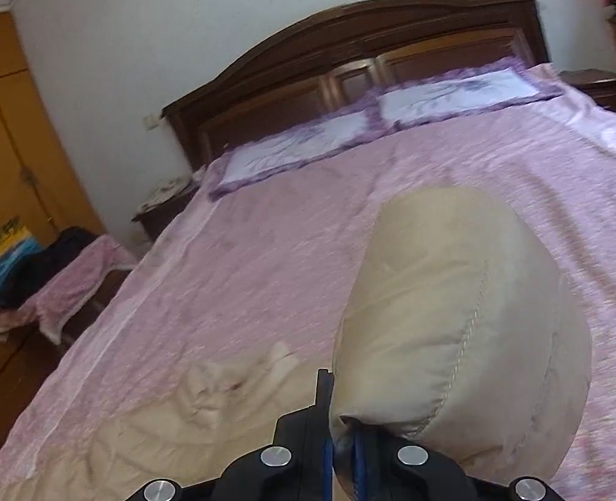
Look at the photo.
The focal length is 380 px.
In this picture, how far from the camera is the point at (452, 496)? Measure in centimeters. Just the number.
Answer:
5.5
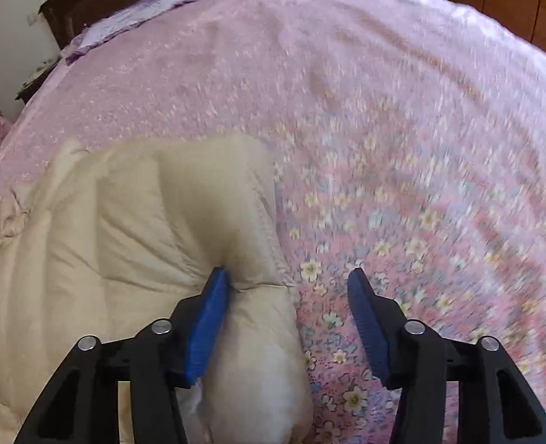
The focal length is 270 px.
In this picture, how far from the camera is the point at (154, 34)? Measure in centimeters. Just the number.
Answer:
56.5
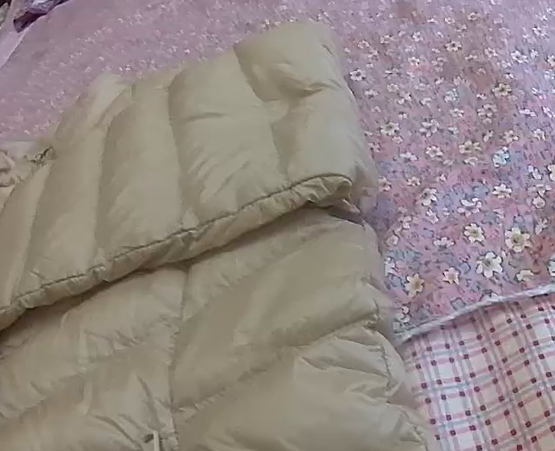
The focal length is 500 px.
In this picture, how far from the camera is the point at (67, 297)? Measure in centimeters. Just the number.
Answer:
21.8
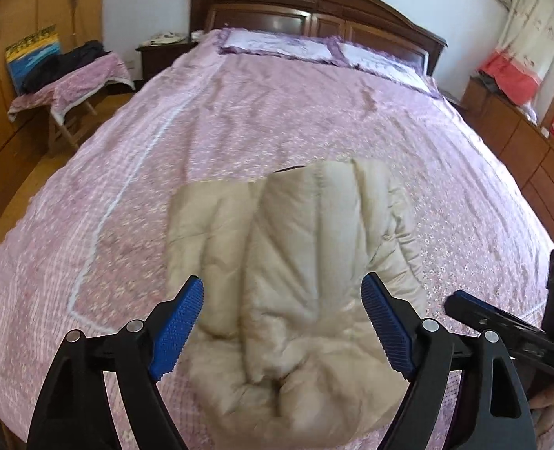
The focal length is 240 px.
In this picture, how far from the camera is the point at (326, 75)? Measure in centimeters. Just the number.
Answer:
90.2
